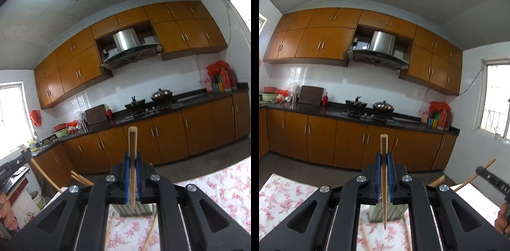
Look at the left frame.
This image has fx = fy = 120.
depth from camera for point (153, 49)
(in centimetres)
134.9 cm
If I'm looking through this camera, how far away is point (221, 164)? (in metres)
1.020 m
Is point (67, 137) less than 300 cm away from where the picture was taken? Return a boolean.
true
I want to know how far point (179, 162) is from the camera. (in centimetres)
146.9 cm
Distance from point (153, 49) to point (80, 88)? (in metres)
1.338 m
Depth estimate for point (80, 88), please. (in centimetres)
188.3 cm
